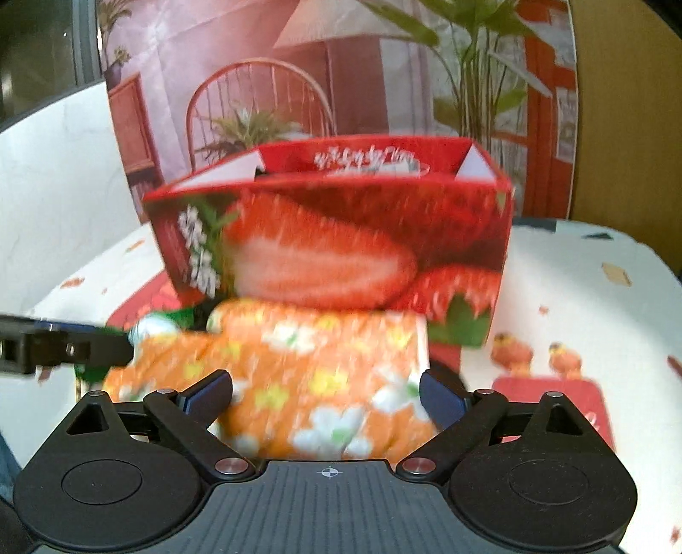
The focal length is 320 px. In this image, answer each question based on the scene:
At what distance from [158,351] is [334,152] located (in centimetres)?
35.8

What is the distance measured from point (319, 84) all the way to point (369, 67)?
12.1 centimetres

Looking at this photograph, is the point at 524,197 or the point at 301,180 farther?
the point at 524,197

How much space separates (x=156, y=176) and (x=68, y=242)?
0.56 m

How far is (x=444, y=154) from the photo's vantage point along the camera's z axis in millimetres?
369

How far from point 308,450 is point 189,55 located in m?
0.93

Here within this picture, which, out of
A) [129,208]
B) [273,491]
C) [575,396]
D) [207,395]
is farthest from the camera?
[129,208]

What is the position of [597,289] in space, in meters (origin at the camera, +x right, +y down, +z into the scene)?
(0.316, -0.010, 0.275)

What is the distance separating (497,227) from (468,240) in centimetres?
2.2

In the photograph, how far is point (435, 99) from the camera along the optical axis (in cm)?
54.3

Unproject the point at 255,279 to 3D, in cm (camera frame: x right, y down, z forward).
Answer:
(-6.3, -1.5, 27.0)

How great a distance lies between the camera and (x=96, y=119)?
86.5 cm

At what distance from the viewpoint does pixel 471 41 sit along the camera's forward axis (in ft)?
1.41

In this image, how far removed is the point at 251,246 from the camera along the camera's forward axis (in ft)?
0.82

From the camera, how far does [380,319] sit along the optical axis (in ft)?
0.74

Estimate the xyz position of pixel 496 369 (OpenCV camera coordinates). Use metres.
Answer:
(0.129, 0.056, 0.218)

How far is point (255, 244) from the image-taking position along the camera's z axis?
0.25m

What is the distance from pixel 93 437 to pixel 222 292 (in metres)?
0.25

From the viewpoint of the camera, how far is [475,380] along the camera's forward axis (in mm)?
214

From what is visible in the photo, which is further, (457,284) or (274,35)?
(274,35)

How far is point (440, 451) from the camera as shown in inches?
2.43

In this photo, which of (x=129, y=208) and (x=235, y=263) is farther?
(x=129, y=208)

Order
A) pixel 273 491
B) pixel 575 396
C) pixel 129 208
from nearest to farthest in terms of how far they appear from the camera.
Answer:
pixel 273 491, pixel 575 396, pixel 129 208
